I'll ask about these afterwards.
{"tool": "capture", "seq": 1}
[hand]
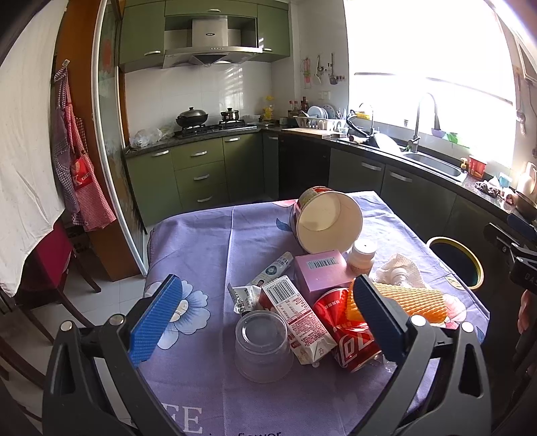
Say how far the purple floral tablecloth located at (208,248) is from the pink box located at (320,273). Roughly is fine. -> Roughly 25 cm.
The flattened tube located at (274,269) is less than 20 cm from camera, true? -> No.
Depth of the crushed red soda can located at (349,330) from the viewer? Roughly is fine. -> Looks like 20 cm.
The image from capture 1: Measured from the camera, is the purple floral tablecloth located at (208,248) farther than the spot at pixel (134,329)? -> Yes.
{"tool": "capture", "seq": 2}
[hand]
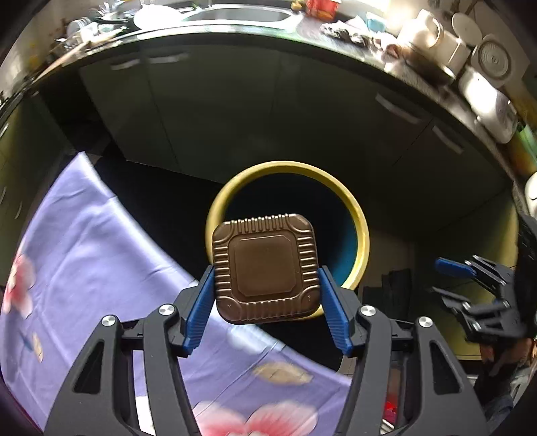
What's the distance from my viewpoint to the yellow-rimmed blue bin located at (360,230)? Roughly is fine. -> Roughly 29 cm.
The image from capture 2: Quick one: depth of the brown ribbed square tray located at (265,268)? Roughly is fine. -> About 10 cm.
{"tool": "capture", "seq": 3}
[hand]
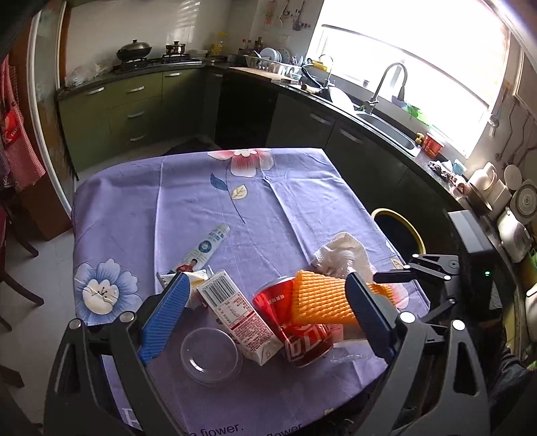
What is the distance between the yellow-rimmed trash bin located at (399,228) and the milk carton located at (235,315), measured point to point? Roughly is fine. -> It's about 64 cm.
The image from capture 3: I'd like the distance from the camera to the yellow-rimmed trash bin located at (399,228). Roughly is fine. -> The yellow-rimmed trash bin located at (399,228) sits about 60 cm away.
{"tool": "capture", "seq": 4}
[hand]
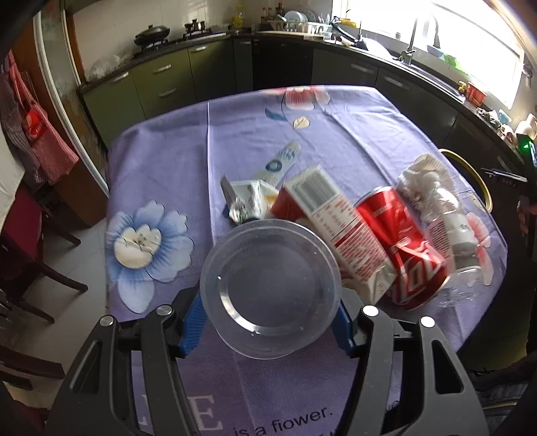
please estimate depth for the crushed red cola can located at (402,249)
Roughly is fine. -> It's roughly 14 cm from the lens.
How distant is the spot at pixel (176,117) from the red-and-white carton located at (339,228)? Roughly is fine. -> Somewhere around 36 cm.
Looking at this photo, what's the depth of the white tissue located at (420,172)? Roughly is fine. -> Approximately 23 cm.
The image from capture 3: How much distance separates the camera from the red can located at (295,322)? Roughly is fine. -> Roughly 19 cm.
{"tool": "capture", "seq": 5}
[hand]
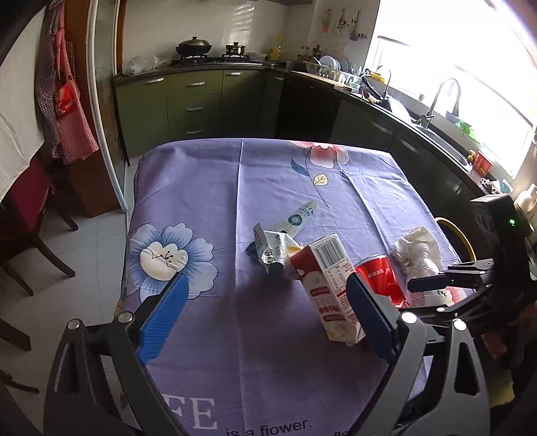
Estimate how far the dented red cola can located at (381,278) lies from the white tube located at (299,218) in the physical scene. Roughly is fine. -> It comes to 14 cm.
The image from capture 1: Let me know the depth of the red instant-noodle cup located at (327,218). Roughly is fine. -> That's 45 cm.
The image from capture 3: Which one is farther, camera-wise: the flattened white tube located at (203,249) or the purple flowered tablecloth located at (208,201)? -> I think the purple flowered tablecloth.
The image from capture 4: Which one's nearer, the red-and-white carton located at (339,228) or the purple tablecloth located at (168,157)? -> The red-and-white carton is nearer.
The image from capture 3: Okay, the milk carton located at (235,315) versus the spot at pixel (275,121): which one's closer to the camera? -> The milk carton located at (235,315), it seems.
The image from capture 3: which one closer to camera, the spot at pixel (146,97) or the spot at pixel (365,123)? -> Pretty sure it's the spot at pixel (365,123).
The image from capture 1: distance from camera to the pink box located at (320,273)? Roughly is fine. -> The camera is 29 cm from the pink box located at (320,273).
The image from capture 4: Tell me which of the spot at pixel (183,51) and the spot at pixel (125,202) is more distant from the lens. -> It's the spot at pixel (183,51).
